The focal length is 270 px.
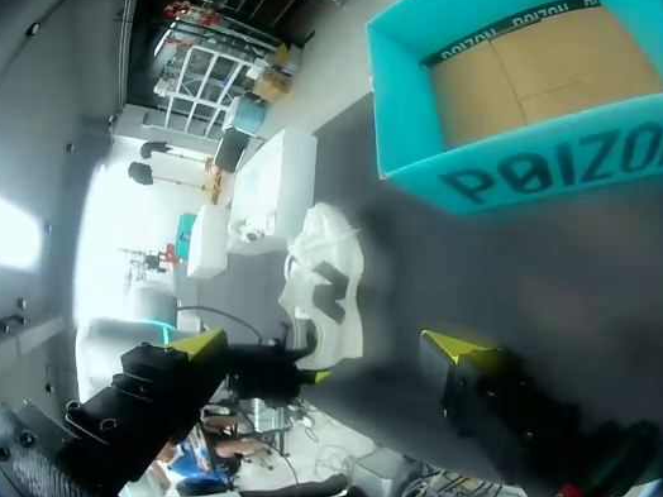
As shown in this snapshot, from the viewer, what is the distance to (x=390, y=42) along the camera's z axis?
0.323 m

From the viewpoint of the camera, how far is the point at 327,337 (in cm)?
40.1

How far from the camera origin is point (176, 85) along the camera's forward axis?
294.0cm

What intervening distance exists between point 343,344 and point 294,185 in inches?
14.97

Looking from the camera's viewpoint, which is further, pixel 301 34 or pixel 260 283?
pixel 301 34

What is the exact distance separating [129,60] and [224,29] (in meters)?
2.462

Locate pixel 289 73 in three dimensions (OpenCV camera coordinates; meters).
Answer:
(-0.541, -2.242, 2.882)

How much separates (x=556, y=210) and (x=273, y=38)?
12.222ft

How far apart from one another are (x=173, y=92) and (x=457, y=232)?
429.3 centimetres

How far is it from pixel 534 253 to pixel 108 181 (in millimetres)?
5238

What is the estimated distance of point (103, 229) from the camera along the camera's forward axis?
125.71 inches

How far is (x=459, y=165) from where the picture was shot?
20.6 centimetres

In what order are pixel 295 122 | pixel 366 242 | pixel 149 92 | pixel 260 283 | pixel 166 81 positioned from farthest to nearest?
pixel 149 92
pixel 166 81
pixel 295 122
pixel 260 283
pixel 366 242

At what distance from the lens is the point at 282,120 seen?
284.5 cm

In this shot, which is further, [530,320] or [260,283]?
[260,283]

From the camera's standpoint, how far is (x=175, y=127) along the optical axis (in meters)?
4.010

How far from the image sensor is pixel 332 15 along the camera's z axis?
93.21 inches

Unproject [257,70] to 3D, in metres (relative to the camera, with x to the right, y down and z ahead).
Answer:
(-0.921, -2.217, 2.702)

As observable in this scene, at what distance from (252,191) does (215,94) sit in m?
3.883

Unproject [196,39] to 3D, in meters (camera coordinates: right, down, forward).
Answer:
(-1.532, -2.358, 2.050)

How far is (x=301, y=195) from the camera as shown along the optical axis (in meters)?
0.628

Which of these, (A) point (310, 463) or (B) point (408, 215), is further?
(A) point (310, 463)

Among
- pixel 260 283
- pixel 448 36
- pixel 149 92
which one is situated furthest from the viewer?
pixel 149 92
